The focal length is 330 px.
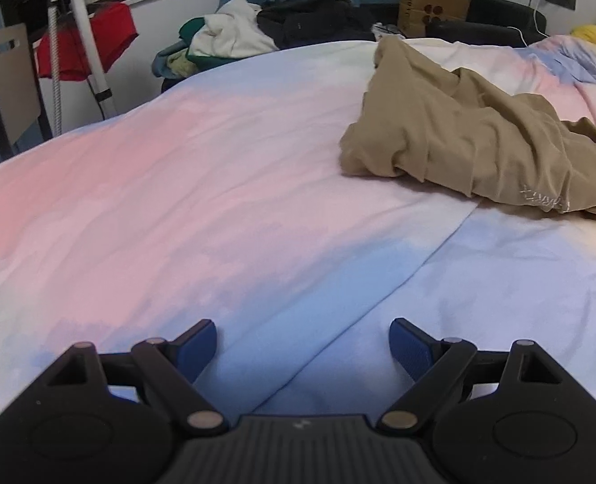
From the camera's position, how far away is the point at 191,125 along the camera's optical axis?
0.35 metres

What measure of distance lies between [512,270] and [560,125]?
207 millimetres

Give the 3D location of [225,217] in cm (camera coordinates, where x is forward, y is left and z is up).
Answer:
(24.3, 5.4, 1.8)

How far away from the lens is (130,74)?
4.066 ft

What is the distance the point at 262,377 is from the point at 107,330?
0.360 ft

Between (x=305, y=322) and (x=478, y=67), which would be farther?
(x=478, y=67)

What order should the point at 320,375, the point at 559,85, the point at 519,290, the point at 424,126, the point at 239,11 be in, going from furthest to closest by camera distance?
the point at 239,11
the point at 559,85
the point at 424,126
the point at 519,290
the point at 320,375

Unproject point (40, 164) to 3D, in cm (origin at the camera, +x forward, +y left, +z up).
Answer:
(34.7, 35.4, 10.8)

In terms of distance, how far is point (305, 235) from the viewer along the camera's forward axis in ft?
0.74

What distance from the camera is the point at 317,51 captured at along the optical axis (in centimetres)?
46.2

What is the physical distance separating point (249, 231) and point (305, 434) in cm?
18.7

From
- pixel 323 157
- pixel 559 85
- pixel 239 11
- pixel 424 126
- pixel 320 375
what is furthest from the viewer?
pixel 239 11

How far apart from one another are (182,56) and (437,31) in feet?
2.99

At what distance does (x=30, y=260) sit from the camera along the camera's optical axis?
23.4 cm

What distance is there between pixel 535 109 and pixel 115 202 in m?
0.44

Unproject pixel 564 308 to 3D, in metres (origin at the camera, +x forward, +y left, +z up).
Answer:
(0.160, -0.170, -0.042)

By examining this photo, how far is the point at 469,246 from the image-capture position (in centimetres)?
21.4

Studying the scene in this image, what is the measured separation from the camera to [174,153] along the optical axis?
313 millimetres

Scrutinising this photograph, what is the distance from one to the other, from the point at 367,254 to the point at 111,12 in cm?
125.1

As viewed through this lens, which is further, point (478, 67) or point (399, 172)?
point (478, 67)

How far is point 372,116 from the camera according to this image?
0.25 metres

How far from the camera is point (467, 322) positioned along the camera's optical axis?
16.8 centimetres

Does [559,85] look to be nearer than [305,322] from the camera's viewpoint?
No
